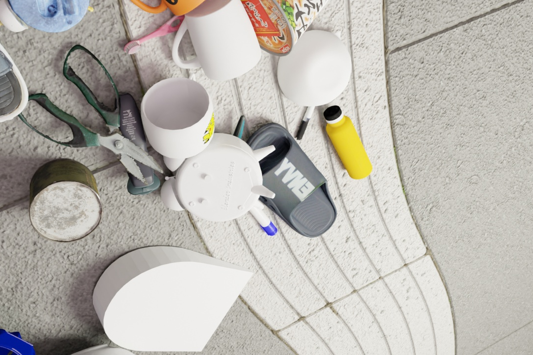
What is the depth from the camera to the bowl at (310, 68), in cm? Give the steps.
Edges: (314, 29), (314, 106)
True size across the view ≈ 11.4 cm
Size in the image = 106 - 29 = 77 px
Focal length ≈ 450 px
Depth = focal length * true size / size in the image = 450 * 11.4 / 77 = 66.6 cm
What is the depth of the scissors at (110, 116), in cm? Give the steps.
Edges: (41, 93), (147, 184)
True size across the view ≈ 18.1 cm
Size in the image = sqrt((147 - 41)^2 + (184 - 93)^2) = 140 px
Depth = focal length * true size / size in the image = 450 * 18.1 / 140 = 58.2 cm
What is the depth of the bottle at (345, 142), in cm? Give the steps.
Edges: (329, 106), (364, 177)
True size across the view ≈ 13.4 cm
Size in the image = sqrt((364 - 329)^2 + (177 - 106)^2) = 79 px
Depth = focal length * true size / size in the image = 450 * 13.4 / 79 = 76.3 cm
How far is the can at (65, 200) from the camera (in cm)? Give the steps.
Edges: (65, 158), (65, 241)
True size across the view ≈ 11.2 cm
Size in the image = 241 - 158 = 83 px
Depth = focal length * true size / size in the image = 450 * 11.2 / 83 = 60.7 cm
